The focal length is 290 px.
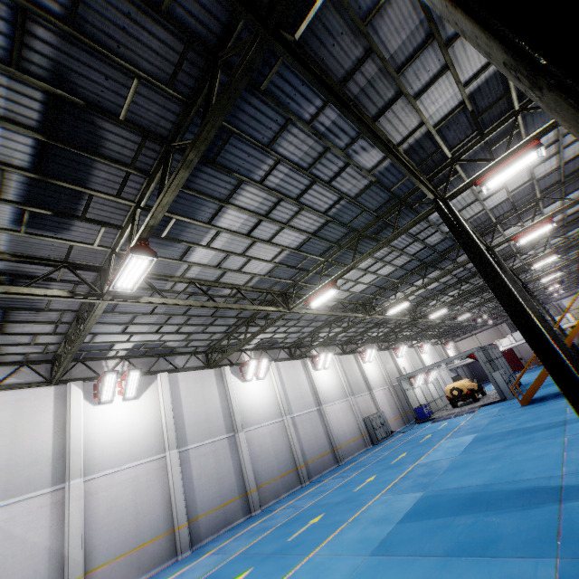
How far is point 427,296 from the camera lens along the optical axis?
2350cm

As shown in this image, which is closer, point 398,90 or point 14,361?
point 398,90

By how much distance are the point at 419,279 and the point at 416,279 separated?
0.26m

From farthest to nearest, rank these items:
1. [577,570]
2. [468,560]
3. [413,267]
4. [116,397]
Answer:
[413,267]
[116,397]
[468,560]
[577,570]

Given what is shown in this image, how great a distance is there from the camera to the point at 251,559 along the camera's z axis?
9.50m

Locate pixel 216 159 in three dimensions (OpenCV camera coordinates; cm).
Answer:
(-170, -303, 676)

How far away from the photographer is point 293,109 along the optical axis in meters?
6.29

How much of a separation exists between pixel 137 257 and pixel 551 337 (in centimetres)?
1643

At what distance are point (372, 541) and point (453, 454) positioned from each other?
25.3 ft

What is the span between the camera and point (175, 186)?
567 centimetres

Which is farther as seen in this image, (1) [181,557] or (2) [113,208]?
(1) [181,557]

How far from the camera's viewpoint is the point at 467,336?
54625 millimetres

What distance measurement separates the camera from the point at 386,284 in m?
18.0

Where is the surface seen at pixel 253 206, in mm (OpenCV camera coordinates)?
(-1047, -2426, 8484)

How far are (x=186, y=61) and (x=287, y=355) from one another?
20.5 metres

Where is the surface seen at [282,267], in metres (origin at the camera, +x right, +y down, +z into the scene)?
(-0.28, -0.93, 12.12)

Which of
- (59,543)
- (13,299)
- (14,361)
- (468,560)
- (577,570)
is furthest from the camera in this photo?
(14,361)

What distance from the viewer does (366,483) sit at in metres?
13.6

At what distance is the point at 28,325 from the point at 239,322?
28.4 ft

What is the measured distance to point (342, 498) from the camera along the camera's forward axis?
1271cm

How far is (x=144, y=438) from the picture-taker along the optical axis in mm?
13750

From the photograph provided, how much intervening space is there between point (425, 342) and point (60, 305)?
154ft

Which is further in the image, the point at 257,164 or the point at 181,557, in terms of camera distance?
the point at 181,557
